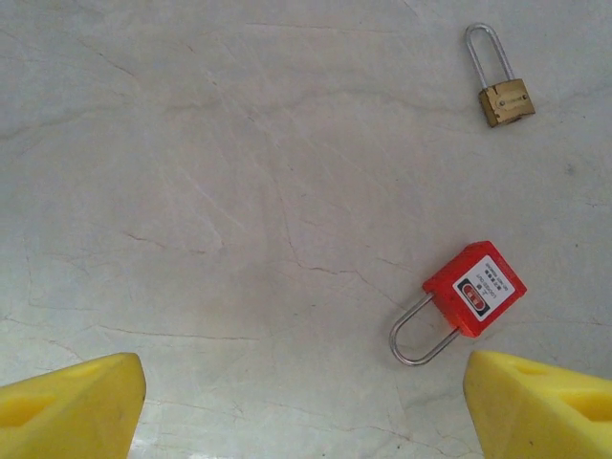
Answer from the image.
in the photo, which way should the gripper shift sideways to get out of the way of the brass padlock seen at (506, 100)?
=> Left.
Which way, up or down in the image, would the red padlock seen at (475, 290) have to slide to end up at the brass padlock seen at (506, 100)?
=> Up.
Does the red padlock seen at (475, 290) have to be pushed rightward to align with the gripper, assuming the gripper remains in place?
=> No.
